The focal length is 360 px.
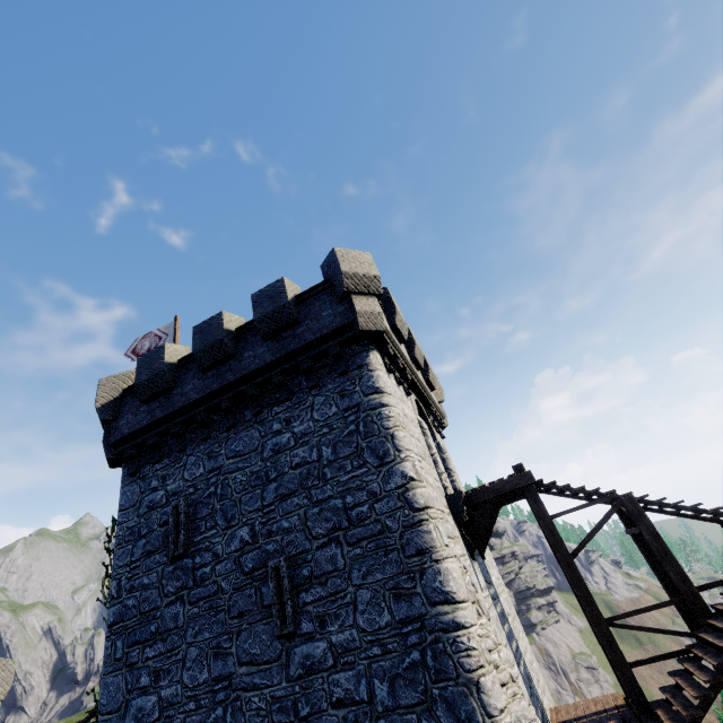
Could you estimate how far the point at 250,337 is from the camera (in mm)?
12133

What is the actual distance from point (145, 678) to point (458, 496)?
361 inches

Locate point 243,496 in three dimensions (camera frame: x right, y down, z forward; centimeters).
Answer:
(-330, 378, 1012)

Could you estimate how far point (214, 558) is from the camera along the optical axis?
31.6 feet

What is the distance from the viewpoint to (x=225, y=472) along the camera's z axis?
10711mm

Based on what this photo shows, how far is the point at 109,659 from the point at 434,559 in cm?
922

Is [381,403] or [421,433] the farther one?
[421,433]

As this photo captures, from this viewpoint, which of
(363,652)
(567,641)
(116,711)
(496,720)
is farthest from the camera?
(567,641)

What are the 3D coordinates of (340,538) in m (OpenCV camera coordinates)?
(-0.50, 4.19, 8.57)

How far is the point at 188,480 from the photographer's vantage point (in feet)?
36.6

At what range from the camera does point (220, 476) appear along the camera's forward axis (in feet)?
35.2

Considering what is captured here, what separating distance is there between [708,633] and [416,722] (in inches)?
284

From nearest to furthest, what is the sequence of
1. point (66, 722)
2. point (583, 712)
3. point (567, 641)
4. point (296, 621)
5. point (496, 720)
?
1. point (496, 720)
2. point (296, 621)
3. point (583, 712)
4. point (66, 722)
5. point (567, 641)

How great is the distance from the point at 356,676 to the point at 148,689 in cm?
556

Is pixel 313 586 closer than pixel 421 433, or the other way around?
pixel 313 586

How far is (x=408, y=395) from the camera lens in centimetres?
1282

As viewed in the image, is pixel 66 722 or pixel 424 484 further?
pixel 66 722

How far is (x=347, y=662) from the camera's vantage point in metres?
7.43

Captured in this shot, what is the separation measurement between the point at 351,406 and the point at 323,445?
51.6 inches

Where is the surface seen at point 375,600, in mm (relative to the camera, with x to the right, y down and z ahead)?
(301, 5099, 7715)

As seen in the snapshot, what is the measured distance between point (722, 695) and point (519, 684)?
156 ft

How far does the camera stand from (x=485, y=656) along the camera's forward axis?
686cm

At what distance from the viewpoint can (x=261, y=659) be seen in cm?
809
